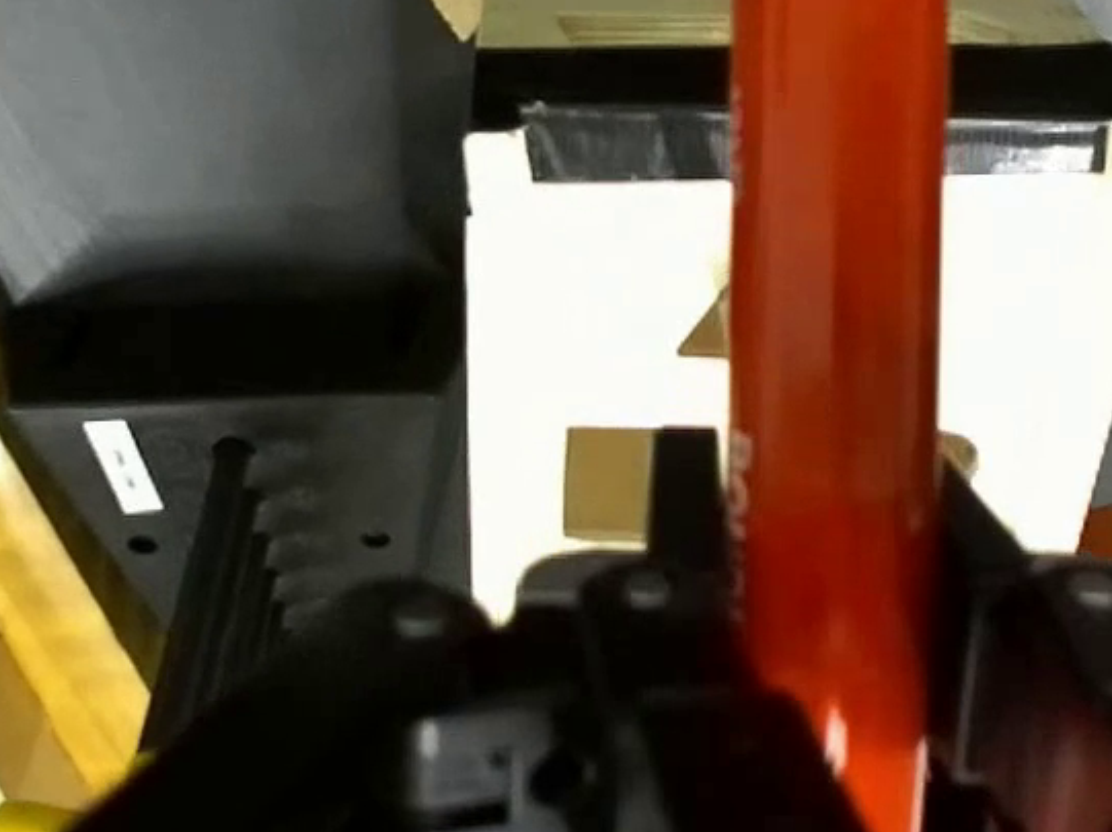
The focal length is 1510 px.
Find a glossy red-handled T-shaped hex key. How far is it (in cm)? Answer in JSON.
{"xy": [837, 233], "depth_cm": 14.1}
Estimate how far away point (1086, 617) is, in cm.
12.5
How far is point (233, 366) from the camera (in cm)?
46.3
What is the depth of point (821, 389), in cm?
14.3
